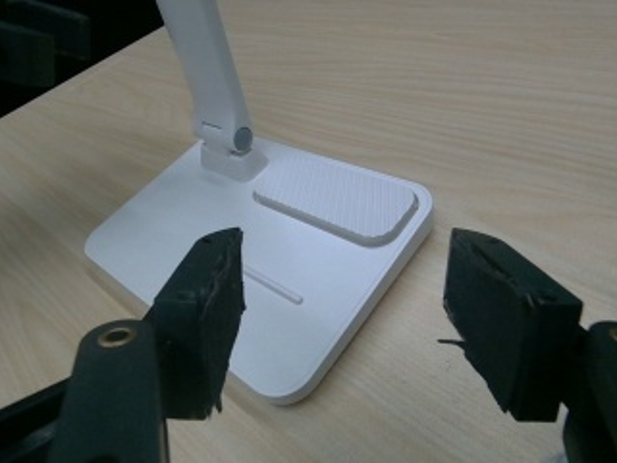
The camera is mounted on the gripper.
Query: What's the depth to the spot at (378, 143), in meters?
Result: 0.268
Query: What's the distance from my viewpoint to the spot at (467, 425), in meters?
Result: 0.144
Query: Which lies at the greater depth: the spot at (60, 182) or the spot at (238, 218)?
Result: spot at (60, 182)
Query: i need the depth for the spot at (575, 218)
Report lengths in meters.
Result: 0.194
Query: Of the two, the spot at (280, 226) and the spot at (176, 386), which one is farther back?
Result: spot at (280, 226)
